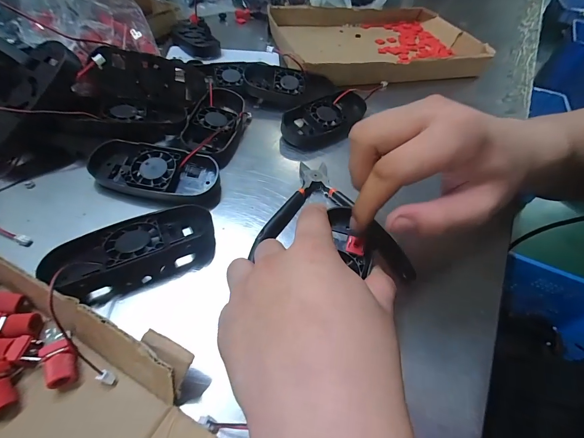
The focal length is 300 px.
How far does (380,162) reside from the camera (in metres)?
0.18

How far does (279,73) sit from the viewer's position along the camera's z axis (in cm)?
38.0

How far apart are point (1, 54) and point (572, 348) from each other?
1.41 m

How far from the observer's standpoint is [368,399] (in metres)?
0.11

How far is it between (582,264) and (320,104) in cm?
93.7

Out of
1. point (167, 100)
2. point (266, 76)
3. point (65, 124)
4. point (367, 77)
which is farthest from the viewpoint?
point (367, 77)

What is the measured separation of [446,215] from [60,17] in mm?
397

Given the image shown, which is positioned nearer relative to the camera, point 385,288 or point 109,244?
point 385,288

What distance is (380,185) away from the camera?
0.17m

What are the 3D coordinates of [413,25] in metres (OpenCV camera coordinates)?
(0.234, -0.373, 0.576)

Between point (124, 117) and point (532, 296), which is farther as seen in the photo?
point (532, 296)

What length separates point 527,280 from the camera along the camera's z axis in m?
0.90

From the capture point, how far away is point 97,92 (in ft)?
0.98

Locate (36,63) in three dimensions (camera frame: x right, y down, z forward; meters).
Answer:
(-0.229, -0.139, 0.267)

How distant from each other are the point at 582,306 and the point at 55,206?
1.26m

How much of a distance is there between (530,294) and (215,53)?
3.591 ft

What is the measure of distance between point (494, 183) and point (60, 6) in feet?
1.36

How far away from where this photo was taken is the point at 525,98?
44.7 centimetres

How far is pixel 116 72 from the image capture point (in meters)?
0.30

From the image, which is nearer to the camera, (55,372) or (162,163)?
(55,372)

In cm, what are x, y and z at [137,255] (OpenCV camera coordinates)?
(-10.8, 2.5, 20.7)

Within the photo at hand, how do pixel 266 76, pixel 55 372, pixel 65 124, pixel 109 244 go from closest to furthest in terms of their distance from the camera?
pixel 55 372, pixel 109 244, pixel 65 124, pixel 266 76

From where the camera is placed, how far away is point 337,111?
13.87 inches
